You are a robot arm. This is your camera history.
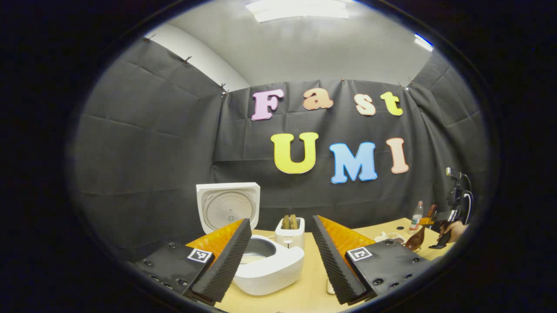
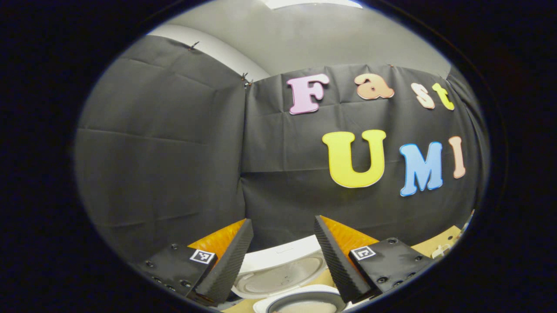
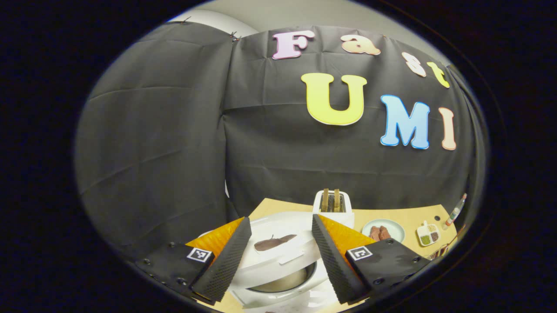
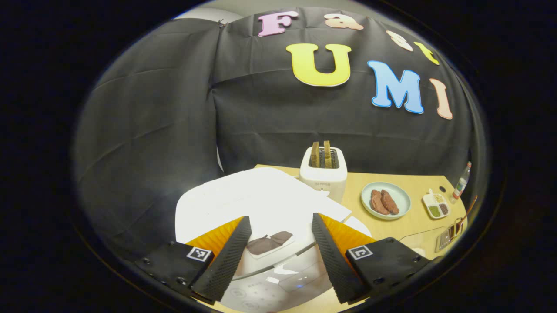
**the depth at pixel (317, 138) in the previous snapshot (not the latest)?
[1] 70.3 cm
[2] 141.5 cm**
1

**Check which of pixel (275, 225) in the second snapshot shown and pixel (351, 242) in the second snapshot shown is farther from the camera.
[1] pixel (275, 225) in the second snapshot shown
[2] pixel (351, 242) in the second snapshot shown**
1

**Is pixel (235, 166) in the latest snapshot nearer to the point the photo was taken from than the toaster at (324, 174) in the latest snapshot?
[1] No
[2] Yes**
1

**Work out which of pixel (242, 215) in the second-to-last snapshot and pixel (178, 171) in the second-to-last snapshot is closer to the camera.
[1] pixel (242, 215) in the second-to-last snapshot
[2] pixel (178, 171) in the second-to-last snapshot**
2

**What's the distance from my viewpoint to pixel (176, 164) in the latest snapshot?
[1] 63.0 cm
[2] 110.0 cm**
1

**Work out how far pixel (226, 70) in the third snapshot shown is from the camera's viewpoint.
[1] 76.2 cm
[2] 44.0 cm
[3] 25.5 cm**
1

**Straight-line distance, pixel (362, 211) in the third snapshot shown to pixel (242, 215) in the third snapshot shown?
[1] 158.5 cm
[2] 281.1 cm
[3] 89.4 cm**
3

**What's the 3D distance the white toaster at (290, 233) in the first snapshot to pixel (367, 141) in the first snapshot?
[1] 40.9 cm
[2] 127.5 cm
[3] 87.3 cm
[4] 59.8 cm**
3

